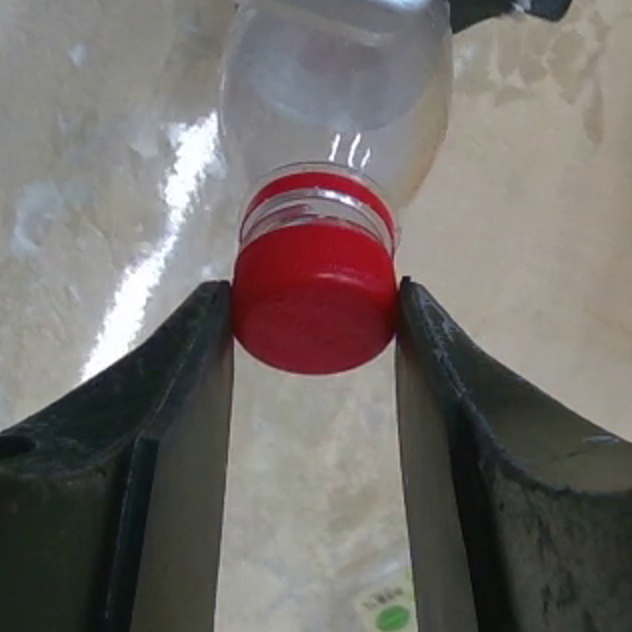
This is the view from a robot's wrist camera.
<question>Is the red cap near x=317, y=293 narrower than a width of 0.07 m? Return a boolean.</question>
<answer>True</answer>
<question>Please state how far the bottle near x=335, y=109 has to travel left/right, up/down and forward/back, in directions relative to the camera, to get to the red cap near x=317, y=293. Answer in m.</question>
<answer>Left: 0.004 m, down: 0.037 m and back: 0.040 m.</answer>
